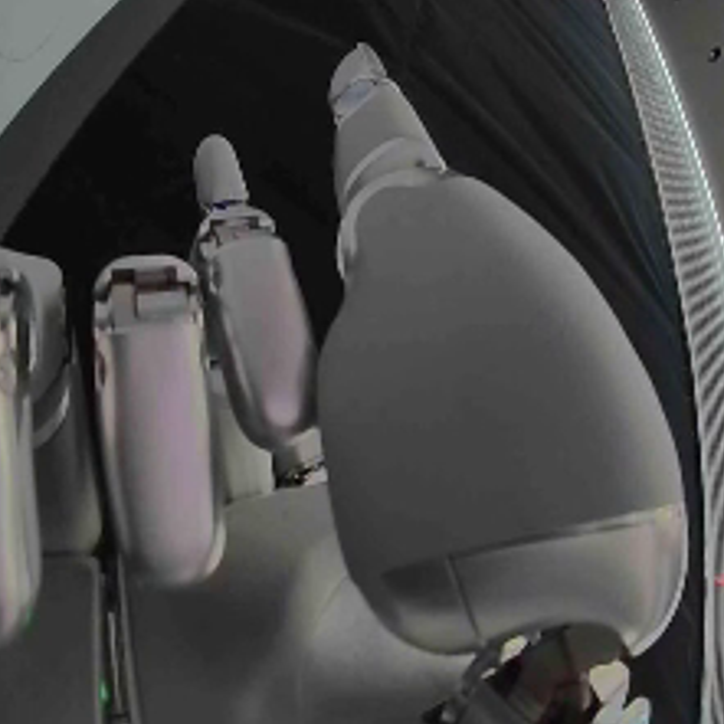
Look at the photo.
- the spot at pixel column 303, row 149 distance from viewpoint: 0.65 m.
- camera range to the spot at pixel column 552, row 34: 1.49 m.
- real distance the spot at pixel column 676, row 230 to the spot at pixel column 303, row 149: 1.62 m.
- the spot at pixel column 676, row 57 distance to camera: 1.73 m.
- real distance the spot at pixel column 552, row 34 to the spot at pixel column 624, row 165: 0.53 m.
